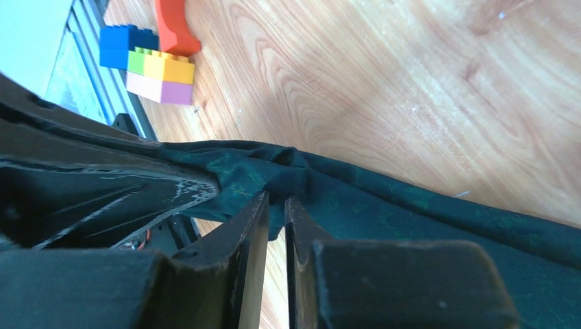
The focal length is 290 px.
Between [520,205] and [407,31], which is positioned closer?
[520,205]

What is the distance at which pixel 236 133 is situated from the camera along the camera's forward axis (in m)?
0.249

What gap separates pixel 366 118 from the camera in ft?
0.591

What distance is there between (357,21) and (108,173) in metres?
0.158

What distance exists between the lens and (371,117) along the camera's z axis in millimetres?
178

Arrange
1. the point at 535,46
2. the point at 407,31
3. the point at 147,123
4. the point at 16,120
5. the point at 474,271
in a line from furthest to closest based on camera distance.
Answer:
the point at 147,123 > the point at 407,31 > the point at 535,46 > the point at 16,120 > the point at 474,271

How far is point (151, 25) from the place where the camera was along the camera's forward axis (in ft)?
1.019

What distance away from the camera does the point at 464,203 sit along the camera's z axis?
148 millimetres

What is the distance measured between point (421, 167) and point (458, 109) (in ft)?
0.117

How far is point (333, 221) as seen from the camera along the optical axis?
6.88 inches

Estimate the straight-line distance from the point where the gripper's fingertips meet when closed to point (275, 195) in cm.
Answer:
0.3

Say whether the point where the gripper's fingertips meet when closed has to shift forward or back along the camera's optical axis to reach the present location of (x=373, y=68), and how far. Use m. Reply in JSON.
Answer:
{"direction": "forward", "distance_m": 0.025}

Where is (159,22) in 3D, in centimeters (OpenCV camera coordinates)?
(-11.3, -12.3, 25.7)

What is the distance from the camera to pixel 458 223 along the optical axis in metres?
0.149

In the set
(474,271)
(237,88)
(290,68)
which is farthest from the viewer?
(237,88)

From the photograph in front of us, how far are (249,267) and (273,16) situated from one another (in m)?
0.187

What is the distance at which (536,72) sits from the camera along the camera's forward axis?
0.428 feet

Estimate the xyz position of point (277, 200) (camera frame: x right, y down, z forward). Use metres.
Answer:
(-0.005, 0.020, 0.153)

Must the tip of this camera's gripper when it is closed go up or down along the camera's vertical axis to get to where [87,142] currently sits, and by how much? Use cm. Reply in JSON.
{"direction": "up", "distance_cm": 2.7}

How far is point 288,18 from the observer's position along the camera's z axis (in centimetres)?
20.6

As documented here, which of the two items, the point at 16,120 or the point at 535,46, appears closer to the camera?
the point at 16,120

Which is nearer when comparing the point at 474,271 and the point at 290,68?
the point at 474,271

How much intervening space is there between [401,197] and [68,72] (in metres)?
0.525

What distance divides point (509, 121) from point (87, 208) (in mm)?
196

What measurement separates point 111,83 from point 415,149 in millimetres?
382

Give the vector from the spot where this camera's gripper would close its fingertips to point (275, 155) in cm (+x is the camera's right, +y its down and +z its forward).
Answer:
(-0.1, -2.2, 0.4)

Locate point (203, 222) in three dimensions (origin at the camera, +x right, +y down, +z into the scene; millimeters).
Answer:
(-82, 59, 289)
